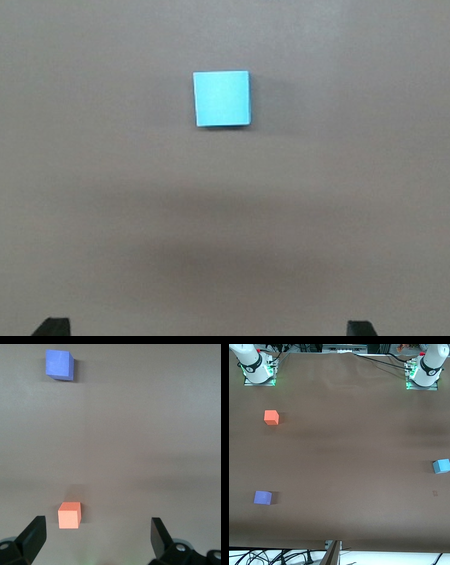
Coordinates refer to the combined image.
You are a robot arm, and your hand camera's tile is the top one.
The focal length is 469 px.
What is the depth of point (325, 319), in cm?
62.9
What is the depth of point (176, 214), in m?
0.609
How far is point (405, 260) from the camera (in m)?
0.612
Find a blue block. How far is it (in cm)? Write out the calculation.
Pixel: (221, 98)
Endpoints: (222, 71), (222, 127)
Apparent span = 127 - 71 = 56 px
True span: about 6.3 cm
Distance = focal length * true span / apparent span = 469 * 6.3 / 56 = 52.8 cm
